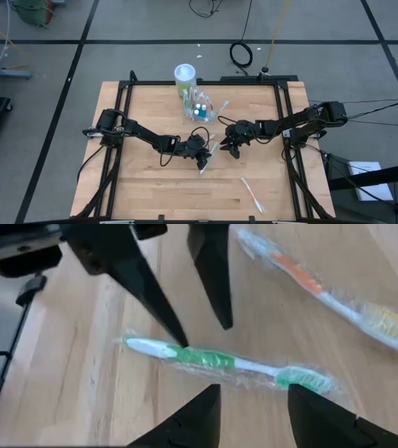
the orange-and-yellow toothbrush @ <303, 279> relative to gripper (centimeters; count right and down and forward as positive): (4, -4, 10)
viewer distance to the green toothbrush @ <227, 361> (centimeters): 19
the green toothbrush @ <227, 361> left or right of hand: left
